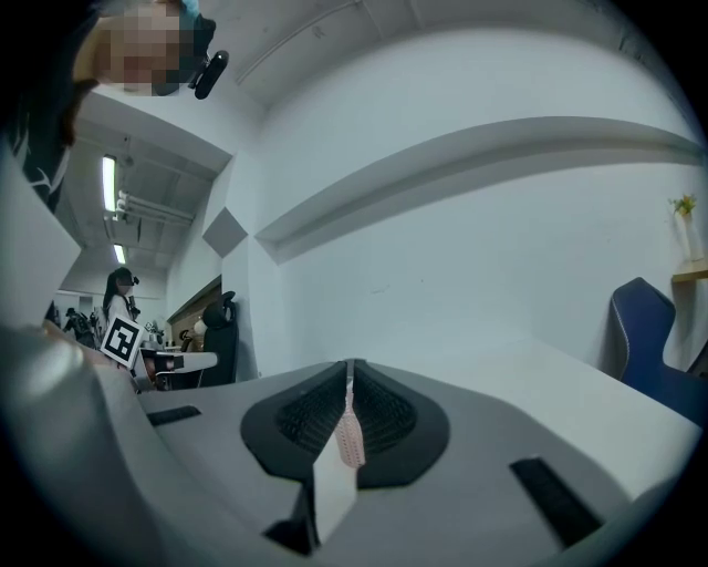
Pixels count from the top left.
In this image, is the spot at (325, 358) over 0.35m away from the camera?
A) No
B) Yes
B
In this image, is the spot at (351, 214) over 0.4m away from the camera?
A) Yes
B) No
A
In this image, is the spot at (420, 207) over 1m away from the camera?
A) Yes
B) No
B
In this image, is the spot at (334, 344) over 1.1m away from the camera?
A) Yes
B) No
B
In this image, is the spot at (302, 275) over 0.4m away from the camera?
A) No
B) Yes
B
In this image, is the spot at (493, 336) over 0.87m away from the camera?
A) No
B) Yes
A
